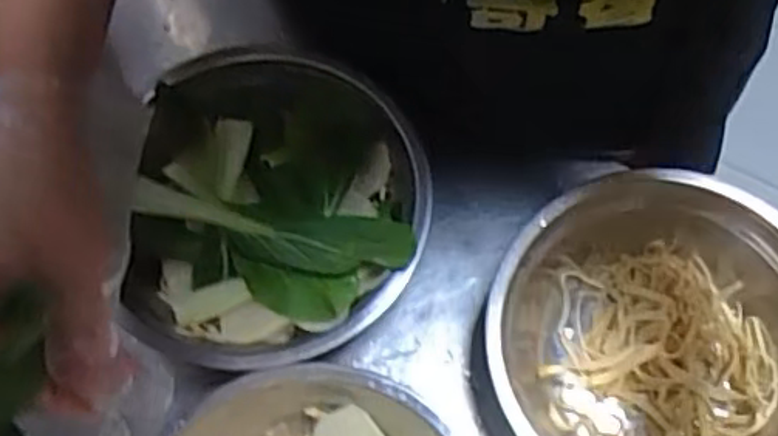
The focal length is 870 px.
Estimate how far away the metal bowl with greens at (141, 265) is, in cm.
51.3
